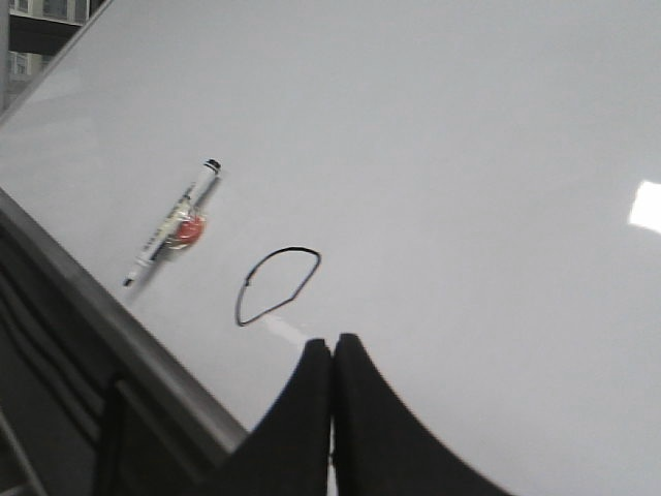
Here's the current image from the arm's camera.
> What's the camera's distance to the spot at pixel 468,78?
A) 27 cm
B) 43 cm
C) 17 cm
B
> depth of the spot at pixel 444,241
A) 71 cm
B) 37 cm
B
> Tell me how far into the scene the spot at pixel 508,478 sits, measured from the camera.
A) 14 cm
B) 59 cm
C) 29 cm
C
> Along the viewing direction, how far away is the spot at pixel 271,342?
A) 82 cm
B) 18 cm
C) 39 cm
C
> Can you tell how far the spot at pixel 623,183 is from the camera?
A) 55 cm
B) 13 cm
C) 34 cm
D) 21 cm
C
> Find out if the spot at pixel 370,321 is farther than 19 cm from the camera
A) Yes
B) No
A
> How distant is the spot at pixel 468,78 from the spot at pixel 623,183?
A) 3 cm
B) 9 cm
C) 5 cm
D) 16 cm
D
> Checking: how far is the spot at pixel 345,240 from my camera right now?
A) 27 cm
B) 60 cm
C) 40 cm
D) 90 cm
C
